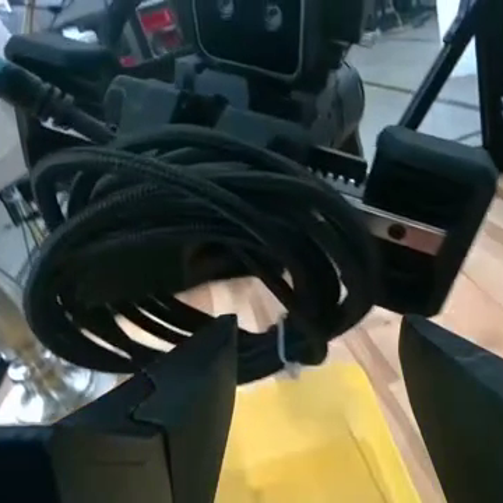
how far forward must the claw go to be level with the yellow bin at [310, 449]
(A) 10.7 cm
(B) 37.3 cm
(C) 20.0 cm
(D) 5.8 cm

C

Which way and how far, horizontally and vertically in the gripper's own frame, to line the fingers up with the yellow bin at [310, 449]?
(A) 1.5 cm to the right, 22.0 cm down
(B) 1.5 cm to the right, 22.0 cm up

A

